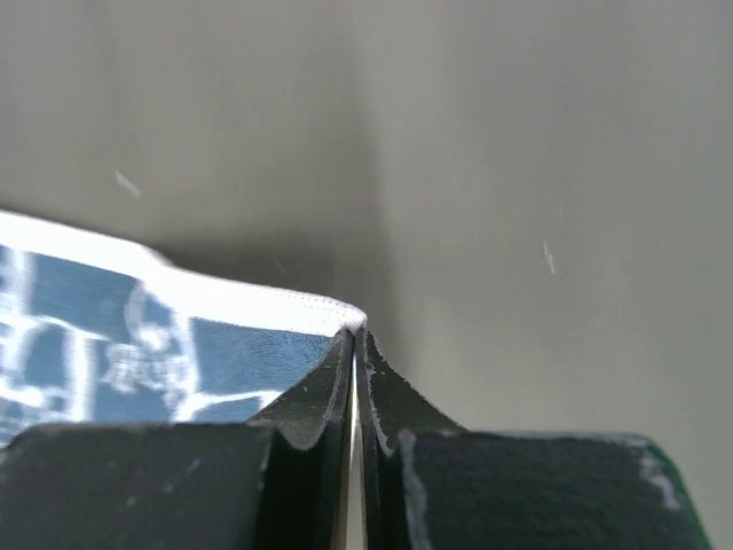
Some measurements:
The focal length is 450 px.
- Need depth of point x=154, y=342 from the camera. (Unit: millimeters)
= 201
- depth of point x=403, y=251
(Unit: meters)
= 0.182
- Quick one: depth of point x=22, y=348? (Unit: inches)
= 8.5
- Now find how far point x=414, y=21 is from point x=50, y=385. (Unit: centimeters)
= 23.2
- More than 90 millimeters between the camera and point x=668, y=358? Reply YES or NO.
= YES
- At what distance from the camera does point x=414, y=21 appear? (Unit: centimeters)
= 16.6
